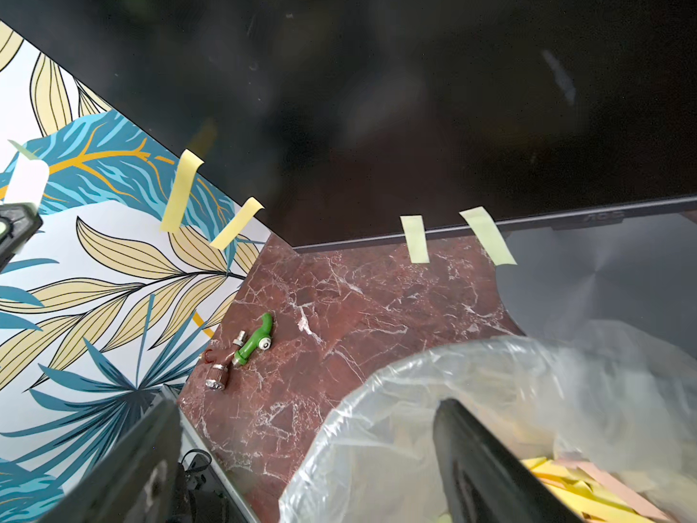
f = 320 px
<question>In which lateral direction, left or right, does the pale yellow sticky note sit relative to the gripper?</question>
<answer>left</answer>
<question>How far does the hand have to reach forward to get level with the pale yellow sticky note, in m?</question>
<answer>around 0.136 metres</answer>
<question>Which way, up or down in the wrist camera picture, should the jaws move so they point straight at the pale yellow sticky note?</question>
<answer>up</answer>
